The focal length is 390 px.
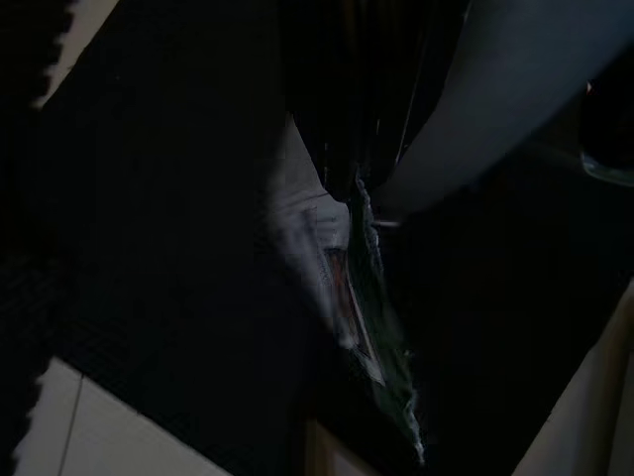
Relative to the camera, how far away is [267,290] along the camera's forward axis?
2.083ft

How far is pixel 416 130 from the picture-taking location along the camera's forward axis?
76 millimetres

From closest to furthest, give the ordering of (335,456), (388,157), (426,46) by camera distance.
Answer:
(426,46) → (388,157) → (335,456)

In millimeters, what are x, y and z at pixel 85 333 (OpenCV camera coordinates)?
(-364, 138, 624)

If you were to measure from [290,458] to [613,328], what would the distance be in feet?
1.898

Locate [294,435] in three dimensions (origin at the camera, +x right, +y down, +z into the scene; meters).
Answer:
(-0.034, 0.304, 0.635)

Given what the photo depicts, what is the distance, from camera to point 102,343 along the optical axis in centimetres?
62.5

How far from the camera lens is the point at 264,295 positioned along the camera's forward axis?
63.5 cm

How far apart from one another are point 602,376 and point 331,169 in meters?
0.782

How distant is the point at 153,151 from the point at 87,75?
0.161m

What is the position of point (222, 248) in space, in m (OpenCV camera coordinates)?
(-0.149, 0.004, 0.633)

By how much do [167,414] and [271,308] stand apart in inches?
9.23

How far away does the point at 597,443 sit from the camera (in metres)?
0.658

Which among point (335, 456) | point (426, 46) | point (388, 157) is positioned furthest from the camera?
point (335, 456)

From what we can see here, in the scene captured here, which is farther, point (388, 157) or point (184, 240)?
point (184, 240)

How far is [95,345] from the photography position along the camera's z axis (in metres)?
0.624

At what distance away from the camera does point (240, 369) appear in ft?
2.079

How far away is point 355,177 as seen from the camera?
0.290 feet

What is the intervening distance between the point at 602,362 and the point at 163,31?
2.978ft

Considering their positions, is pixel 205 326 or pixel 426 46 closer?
pixel 426 46

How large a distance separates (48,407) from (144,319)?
20.2cm

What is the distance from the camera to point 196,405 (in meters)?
0.631

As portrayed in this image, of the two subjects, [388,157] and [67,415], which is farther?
[67,415]
